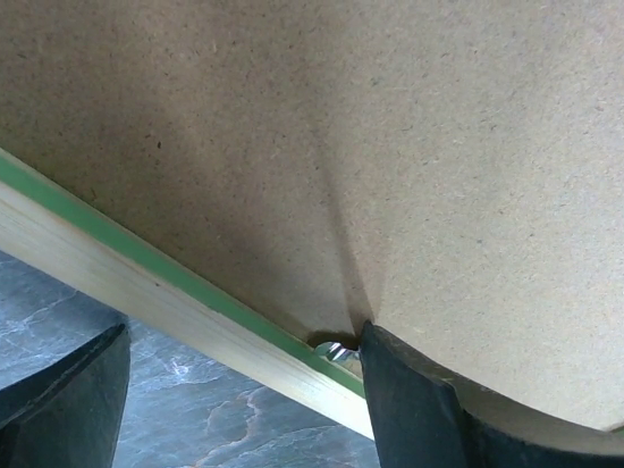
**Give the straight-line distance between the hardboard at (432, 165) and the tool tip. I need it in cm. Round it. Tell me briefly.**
approx 7 centimetres

